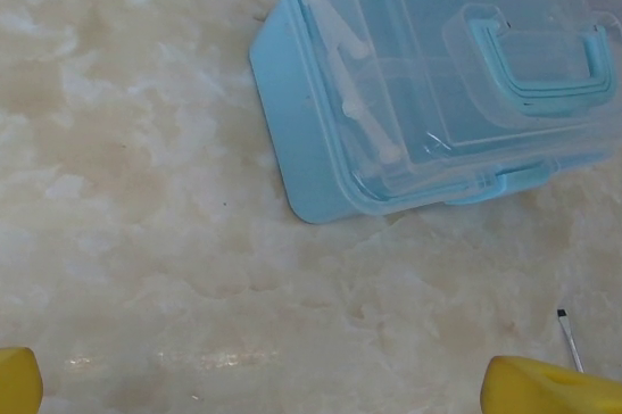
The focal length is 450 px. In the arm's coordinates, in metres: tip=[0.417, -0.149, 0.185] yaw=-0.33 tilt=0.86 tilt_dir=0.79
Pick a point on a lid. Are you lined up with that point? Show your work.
Lid: at (472, 54)
Where the gripper would land, going straight down: (120, 357)
Offset right in the image ≈ 0.143 m
Offset up in the image ≈ 0.153 m
Image right, in the arm's axes = (cos(yaw), sin(yaw)) = (cos(-0.33), sin(-0.33)) = (0.946, -0.324)
Image up, in the arm's axes = (-sin(yaw), cos(yaw)) = (0.324, 0.946)
Move = offset right × image right + offset up × image up = 0.143 × (0.946, -0.324) + 0.153 × (0.324, 0.946) = (0.185, 0.098) m
Target = tip + move = (0.417, -0.149) + (0.185, 0.098) = (0.602, -0.051) m
Length of the move = √(0.185² + 0.098²) = 0.209 m
Lined up (within 0.02 m)? 0.209 ≥ 0.02, so no
